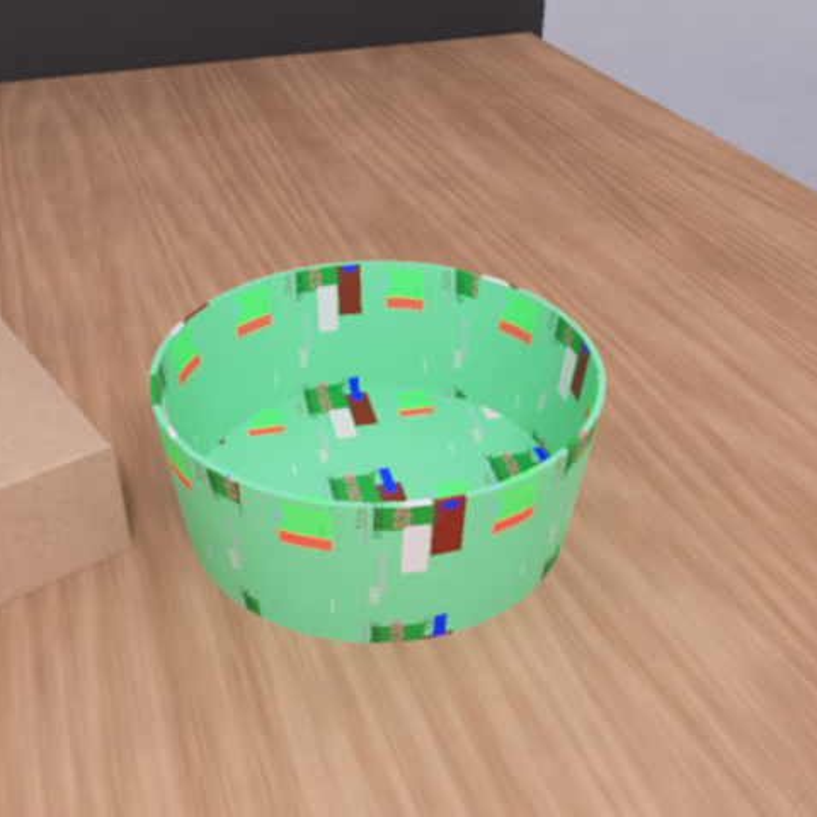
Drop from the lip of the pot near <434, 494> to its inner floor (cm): 4.9
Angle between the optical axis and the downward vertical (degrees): 55
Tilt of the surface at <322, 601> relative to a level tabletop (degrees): 84
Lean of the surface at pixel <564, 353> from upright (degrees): 5
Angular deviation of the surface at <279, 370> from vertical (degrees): 6
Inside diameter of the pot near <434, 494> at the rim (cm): 13.3
